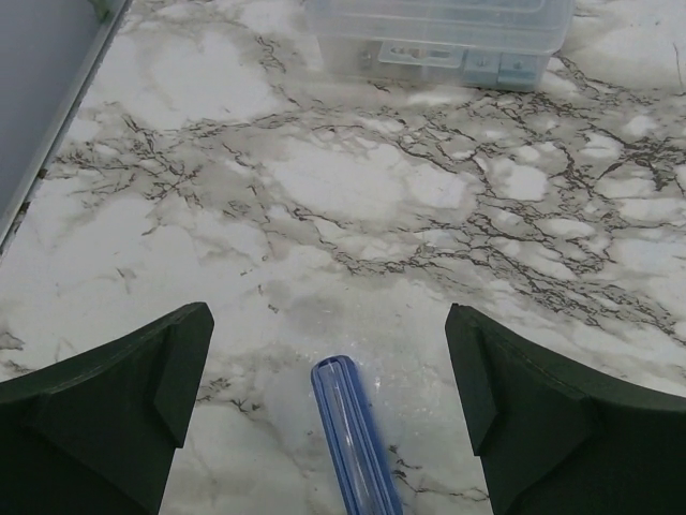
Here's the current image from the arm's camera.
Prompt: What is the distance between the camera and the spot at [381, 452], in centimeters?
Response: 17.3 cm

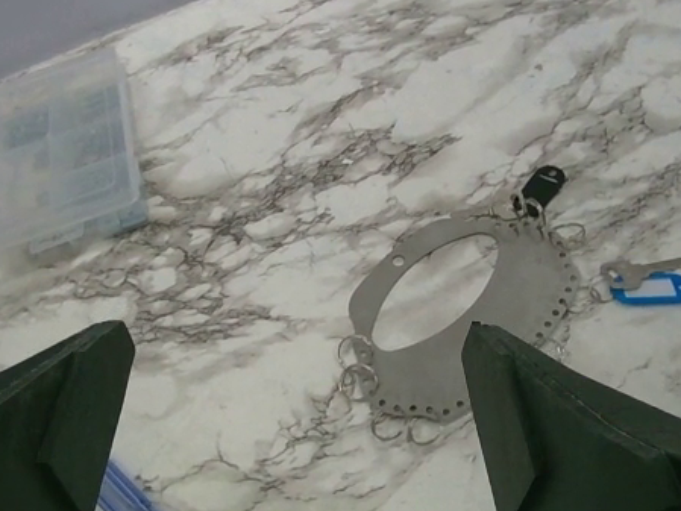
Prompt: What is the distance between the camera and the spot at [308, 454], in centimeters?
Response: 35.3 cm

